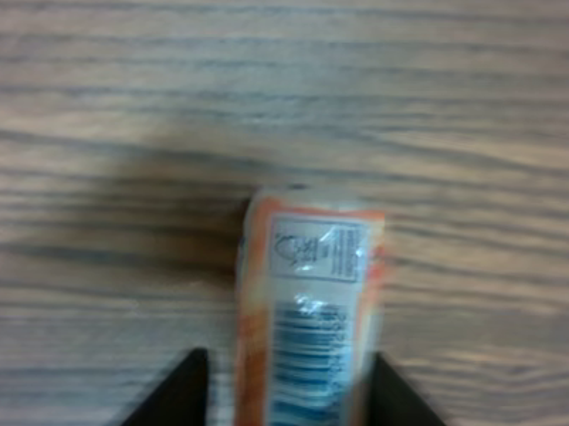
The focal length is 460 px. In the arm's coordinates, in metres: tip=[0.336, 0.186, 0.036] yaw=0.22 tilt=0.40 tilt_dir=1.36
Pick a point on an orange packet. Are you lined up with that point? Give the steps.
Orange packet: at (311, 244)
Going straight down, the gripper lands at: (288, 374)
Gap right in the image ~ 0.001 m
Gap up in the image ~ 0.029 m
Image right, in the arm's axes = (cos(yaw), sin(yaw)) = (cos(0.22), sin(0.22)) = (0.976, 0.218)
Image up, in the arm's axes = (-sin(yaw), cos(yaw)) = (-0.218, 0.976)
Move = gap right * image right + gap up * image up = 0.001 * (0.976, 0.218) + 0.029 * (-0.218, 0.976) = (-0.005, 0.029) m
Target = tip + move = (0.336, 0.186) + (-0.005, 0.029) = (0.331, 0.215) m
Distance to move = sqrt((-0.005)**2 + 0.029**2) = 0.029 m
Lined up (within 0.02 m)? 0.029 >= 0.02, so no
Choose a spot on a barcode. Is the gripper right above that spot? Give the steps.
Barcode: at (311, 351)
Going straight down, the gripper lands at: (288, 374)
Gap right in the image ~ 0.000 m
Gap up in the image ~ 0.011 m
Image right, in the arm's axes = (cos(yaw), sin(yaw)) = (cos(0.22), sin(0.22)) = (0.976, 0.218)
Image up, in the arm's axes = (-sin(yaw), cos(yaw)) = (-0.218, 0.976)
Move = gap right * image right + gap up * image up = 0.000 * (0.976, 0.218) + 0.011 * (-0.218, 0.976) = (-0.002, 0.011) m
Target = tip + move = (0.336, 0.186) + (-0.002, 0.011) = (0.334, 0.197) m
Distance to move = sqrt((-0.002)**2 + 0.011**2) = 0.011 m
Lined up (within 0.02 m)? 0.011 < 0.02, so yes
